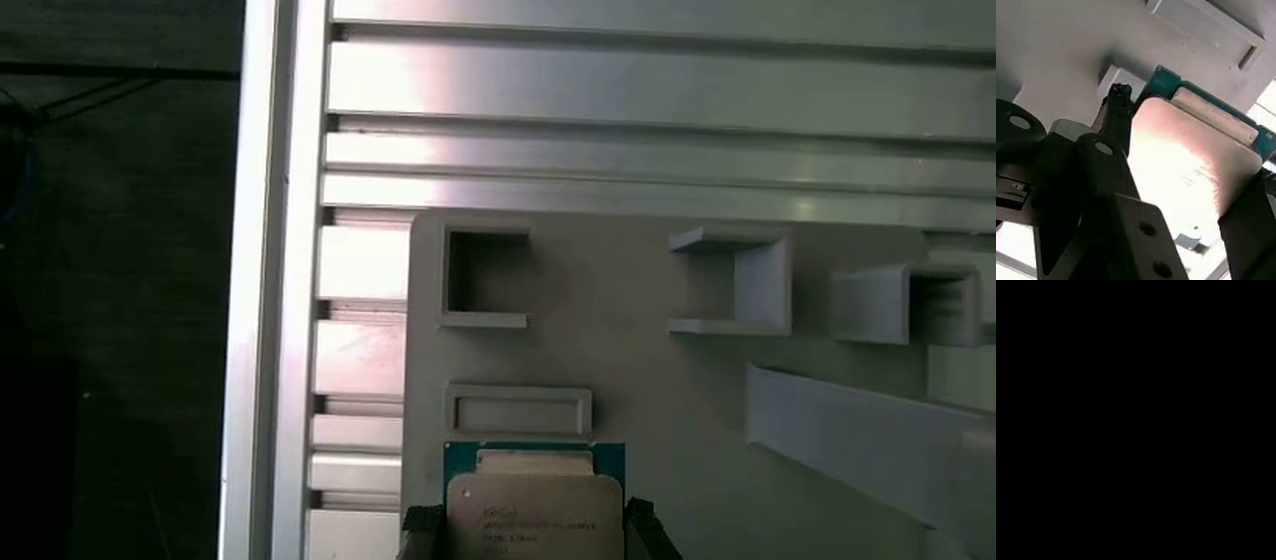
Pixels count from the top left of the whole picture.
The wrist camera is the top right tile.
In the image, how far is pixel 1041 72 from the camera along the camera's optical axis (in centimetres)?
24.6

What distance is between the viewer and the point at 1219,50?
0.226 metres

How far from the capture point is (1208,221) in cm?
15.2

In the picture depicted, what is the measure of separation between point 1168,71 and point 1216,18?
0.095m

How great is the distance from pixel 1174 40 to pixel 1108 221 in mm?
163

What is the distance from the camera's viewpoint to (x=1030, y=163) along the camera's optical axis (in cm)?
10.3

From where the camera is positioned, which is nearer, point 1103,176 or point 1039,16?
point 1103,176

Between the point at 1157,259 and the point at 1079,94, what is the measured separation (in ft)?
0.591

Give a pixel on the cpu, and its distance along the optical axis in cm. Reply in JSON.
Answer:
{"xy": [1192, 166], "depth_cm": 14.2}

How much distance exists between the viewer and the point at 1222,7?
0.223m

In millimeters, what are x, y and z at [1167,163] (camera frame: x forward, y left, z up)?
(142, -9, -7)

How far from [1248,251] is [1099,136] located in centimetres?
5.7

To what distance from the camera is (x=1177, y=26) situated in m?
0.222

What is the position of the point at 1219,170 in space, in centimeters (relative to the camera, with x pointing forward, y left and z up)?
(14.2, -2.6, -0.9)

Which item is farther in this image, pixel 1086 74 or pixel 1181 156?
pixel 1086 74

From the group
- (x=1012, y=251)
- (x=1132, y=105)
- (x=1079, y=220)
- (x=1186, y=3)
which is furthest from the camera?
(x=1012, y=251)

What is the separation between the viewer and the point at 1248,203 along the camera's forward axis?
5.60 inches

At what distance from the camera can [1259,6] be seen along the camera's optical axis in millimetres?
224
